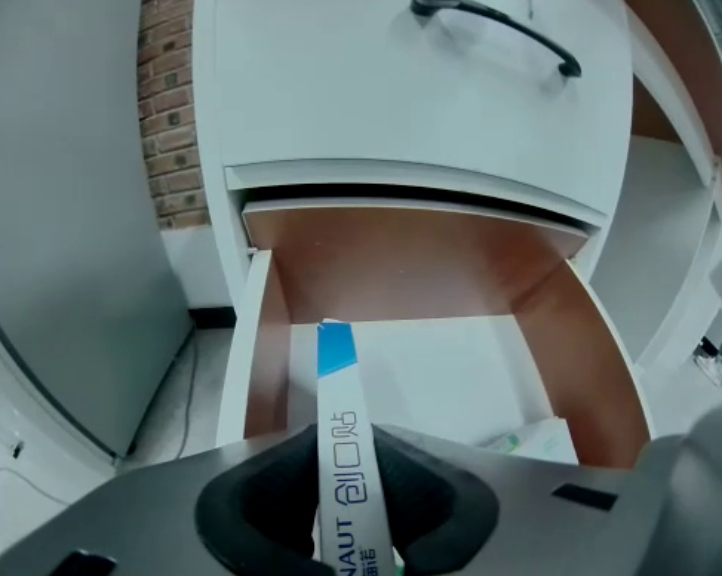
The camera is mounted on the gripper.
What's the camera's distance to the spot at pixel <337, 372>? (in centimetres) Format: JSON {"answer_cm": 10.7}
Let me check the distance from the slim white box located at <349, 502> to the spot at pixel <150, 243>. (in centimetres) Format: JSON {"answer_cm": 78.0}
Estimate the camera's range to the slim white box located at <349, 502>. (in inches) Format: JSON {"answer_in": 2.5}
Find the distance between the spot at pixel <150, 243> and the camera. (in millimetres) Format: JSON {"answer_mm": 497}
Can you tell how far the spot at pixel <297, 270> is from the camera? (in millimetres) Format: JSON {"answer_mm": 181}
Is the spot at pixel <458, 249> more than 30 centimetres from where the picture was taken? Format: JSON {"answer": false}
